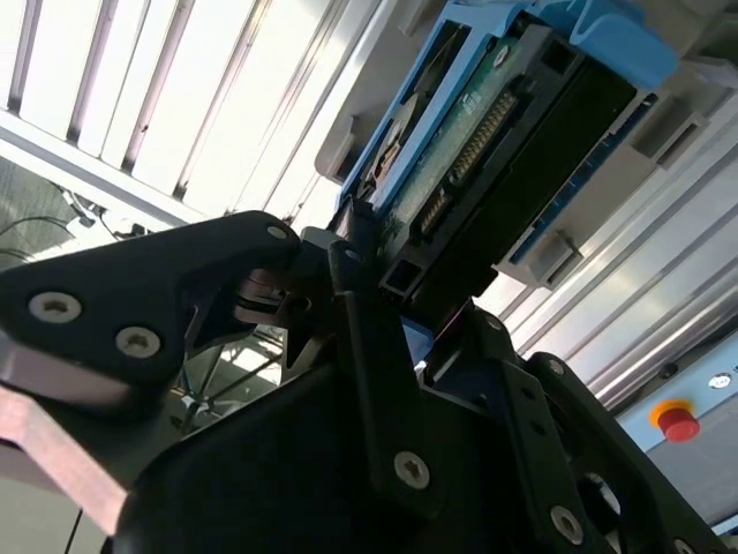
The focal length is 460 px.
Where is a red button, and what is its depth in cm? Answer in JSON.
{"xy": [680, 427], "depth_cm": 38.6}
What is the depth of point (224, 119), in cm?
31.6
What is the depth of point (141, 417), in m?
0.066
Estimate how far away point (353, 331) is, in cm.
8.6
